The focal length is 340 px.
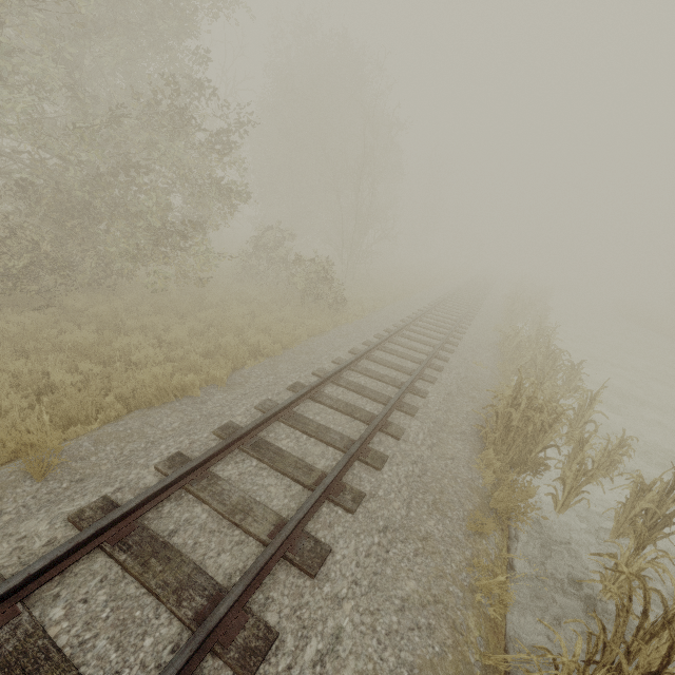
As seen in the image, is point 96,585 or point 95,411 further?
point 95,411

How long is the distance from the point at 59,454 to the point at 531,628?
656 centimetres

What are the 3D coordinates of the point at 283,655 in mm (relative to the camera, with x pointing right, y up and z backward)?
(-461, -2700, -2865)

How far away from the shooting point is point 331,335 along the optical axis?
11102 mm

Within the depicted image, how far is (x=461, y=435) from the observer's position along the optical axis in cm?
692

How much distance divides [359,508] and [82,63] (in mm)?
15101

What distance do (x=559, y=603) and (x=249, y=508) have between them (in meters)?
4.43

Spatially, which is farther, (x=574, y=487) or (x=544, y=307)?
(x=544, y=307)

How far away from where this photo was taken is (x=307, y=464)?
4980mm

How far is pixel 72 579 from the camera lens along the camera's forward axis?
309cm

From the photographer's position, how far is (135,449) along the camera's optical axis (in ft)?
16.1

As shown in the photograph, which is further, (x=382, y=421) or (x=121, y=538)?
(x=382, y=421)

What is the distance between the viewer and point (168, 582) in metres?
3.17

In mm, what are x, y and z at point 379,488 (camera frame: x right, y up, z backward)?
(601, -2184, -4871)

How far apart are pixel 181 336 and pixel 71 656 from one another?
278 inches

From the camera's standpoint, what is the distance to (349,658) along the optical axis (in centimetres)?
306

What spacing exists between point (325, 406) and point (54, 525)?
166 inches

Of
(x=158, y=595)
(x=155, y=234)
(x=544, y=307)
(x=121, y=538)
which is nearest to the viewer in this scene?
(x=158, y=595)

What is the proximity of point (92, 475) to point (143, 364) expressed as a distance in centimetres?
365

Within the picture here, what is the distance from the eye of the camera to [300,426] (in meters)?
5.81

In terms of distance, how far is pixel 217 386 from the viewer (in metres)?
6.91

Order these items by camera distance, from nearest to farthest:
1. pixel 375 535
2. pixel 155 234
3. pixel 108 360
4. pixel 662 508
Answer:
pixel 375 535
pixel 662 508
pixel 108 360
pixel 155 234
